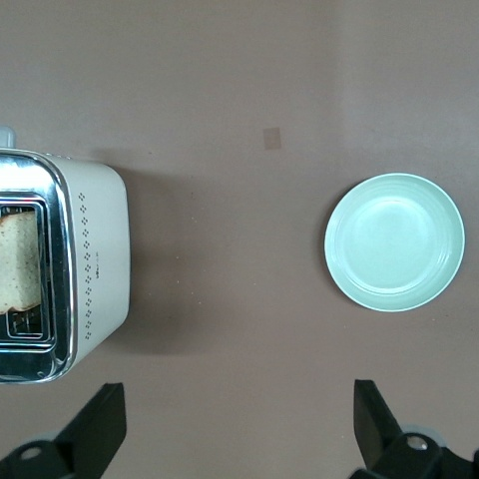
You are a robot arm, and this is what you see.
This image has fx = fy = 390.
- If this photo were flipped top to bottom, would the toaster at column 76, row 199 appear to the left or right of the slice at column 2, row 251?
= right
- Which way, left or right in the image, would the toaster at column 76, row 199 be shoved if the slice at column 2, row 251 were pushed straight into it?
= right
